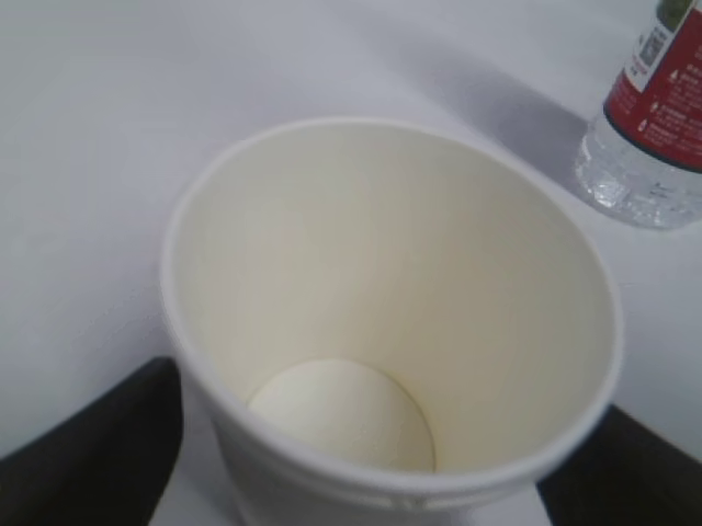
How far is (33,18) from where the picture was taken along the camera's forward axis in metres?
0.26

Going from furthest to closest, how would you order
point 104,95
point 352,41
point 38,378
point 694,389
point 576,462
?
1. point 352,41
2. point 104,95
3. point 694,389
4. point 38,378
5. point 576,462

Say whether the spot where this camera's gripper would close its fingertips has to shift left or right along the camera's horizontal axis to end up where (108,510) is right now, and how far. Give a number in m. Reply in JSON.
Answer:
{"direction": "left", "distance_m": 0.041}

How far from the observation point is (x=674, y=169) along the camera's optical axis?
21.2 centimetres

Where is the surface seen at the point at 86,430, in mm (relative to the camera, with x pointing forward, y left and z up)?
(87, 42, -29)

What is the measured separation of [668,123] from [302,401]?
16.9cm

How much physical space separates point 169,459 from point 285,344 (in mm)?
41

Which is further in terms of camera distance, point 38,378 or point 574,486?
point 38,378

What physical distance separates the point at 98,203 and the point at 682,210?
22.5cm

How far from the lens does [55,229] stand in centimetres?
17.5

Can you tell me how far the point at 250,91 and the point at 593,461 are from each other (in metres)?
0.21

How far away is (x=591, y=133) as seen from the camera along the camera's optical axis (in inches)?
9.41

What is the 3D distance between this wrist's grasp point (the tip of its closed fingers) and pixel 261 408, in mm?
35

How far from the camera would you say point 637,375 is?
0.17 metres

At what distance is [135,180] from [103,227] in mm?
25

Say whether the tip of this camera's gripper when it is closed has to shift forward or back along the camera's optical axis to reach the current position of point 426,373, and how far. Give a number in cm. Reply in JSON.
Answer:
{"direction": "forward", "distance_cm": 2.3}

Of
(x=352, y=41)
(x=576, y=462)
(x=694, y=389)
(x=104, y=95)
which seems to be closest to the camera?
(x=576, y=462)

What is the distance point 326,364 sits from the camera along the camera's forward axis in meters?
0.15

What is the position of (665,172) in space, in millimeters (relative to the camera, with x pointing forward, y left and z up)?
(214, -123, 28)

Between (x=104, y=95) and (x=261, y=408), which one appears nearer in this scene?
(x=261, y=408)

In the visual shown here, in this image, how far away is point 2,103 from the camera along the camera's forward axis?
8.46 inches

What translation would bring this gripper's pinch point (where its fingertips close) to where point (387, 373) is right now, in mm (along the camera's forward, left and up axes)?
(34, -8, -5)

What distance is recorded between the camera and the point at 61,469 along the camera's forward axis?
7.6 centimetres

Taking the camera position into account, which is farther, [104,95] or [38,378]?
[104,95]

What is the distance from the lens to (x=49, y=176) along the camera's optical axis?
19.1cm

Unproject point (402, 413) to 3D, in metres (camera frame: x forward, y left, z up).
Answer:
(0.148, -0.014, -0.046)

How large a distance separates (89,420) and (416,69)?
0.810 feet
